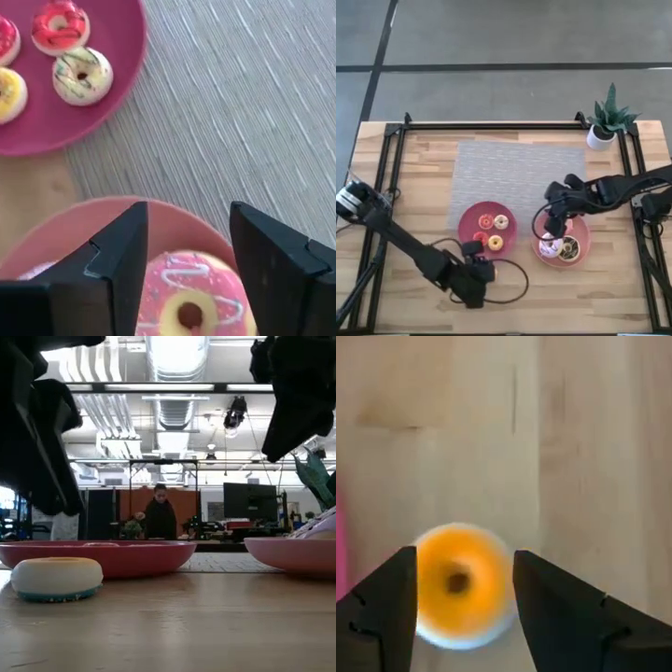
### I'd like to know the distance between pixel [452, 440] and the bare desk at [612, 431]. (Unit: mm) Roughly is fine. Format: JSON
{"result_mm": 90}

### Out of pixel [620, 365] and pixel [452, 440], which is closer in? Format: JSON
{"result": "pixel [452, 440]"}

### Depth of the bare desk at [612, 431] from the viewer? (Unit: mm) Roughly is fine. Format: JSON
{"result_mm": 215}

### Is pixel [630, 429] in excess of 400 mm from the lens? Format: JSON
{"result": false}

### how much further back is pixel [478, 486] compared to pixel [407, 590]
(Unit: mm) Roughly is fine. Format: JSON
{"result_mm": 113}

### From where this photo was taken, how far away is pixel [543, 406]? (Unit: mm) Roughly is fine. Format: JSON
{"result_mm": 212}

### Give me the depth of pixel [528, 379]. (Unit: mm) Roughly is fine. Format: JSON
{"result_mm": 215}

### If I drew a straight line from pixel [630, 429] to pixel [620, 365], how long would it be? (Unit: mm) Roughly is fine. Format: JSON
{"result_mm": 42}

